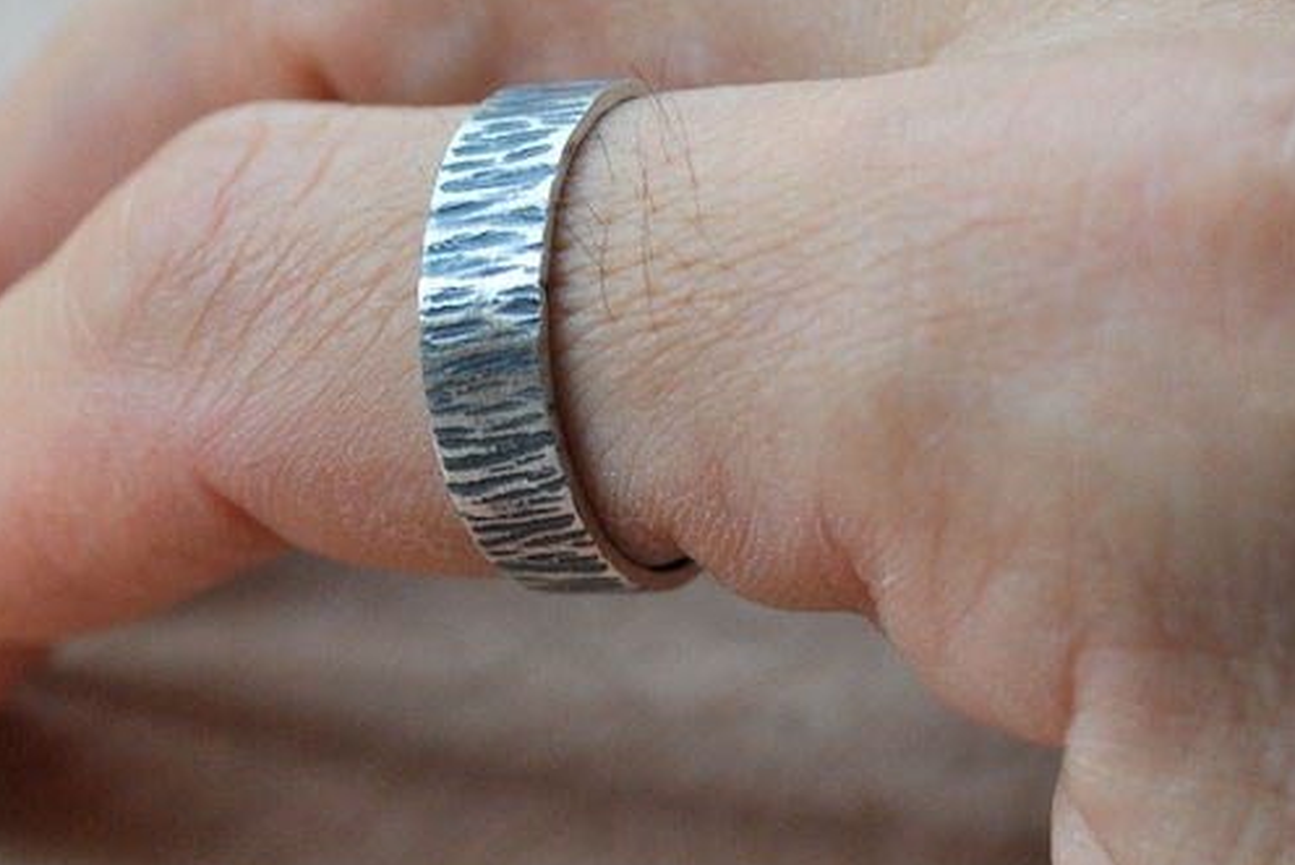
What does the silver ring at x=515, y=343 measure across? about 5 mm
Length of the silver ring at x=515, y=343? about 21 mm
